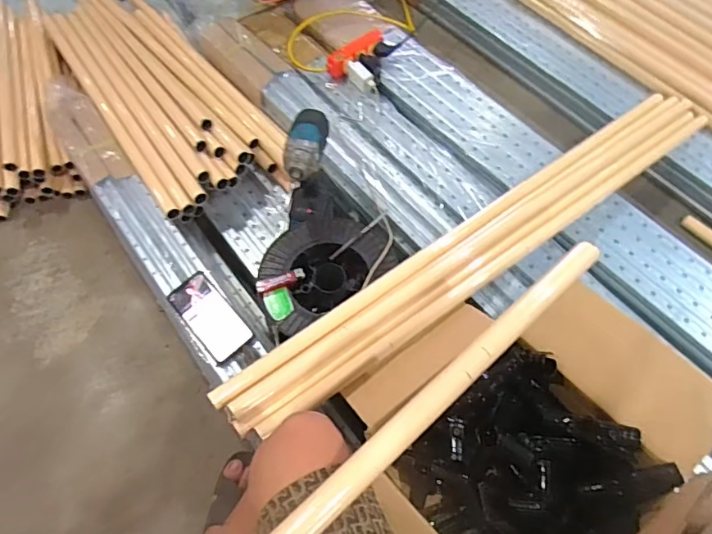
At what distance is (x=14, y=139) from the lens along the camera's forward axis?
1.133 metres

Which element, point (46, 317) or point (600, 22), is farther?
point (600, 22)

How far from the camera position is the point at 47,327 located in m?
1.010

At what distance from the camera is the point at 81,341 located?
3.294 ft

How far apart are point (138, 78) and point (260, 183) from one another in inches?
15.51

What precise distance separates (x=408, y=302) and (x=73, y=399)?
67.5cm

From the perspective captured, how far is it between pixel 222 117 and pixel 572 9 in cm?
93.8

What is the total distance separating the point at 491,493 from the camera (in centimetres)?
75.1

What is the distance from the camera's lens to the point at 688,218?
3.680ft

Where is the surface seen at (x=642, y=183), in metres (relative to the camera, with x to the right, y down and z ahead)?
(0.650, -0.189, 1.149)

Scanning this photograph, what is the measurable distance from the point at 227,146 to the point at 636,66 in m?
1.000

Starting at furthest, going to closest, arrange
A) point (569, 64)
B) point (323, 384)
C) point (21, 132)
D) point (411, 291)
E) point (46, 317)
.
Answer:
1. point (569, 64)
2. point (21, 132)
3. point (46, 317)
4. point (411, 291)
5. point (323, 384)

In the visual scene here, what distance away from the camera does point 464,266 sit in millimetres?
857

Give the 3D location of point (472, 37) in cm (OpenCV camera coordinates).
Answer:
(31.1, -61.4, 134.6)

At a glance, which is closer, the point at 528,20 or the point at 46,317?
the point at 46,317

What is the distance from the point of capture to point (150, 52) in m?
1.220

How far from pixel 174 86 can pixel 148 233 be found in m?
0.388

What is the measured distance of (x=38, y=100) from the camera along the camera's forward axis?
1191mm

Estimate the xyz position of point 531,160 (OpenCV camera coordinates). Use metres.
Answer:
(0.389, -0.238, 1.121)

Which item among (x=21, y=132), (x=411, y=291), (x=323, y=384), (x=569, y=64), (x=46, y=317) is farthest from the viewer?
(x=569, y=64)

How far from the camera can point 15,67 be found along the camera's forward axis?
1243 millimetres

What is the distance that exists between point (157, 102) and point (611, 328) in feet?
3.203

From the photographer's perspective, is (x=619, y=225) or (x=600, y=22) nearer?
(x=619, y=225)
